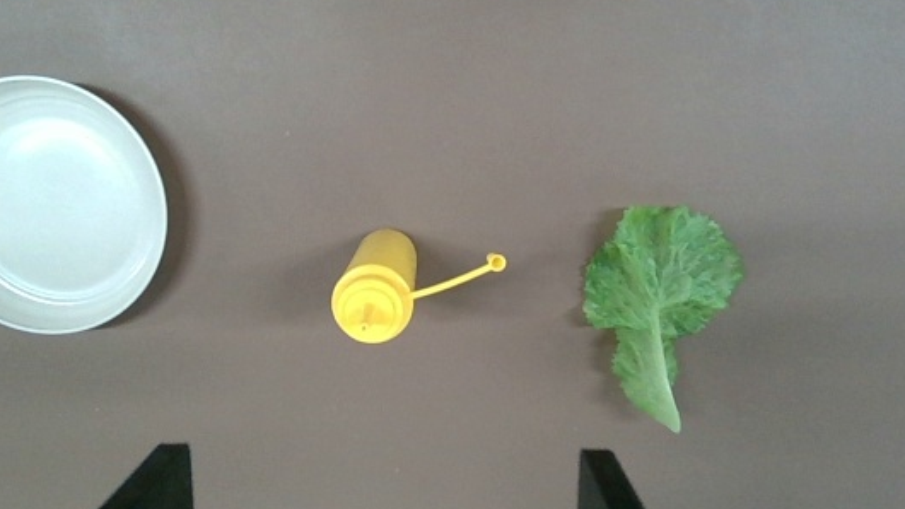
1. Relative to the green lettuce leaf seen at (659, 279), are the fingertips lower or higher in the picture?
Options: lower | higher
lower
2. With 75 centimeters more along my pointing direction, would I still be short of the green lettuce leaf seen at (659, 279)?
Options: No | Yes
No
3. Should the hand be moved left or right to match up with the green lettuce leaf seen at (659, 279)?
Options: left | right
right
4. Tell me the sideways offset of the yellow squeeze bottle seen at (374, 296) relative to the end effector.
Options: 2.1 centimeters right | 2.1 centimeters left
2.1 centimeters left
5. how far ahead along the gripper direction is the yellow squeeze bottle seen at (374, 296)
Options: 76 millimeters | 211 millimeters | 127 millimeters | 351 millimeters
211 millimeters
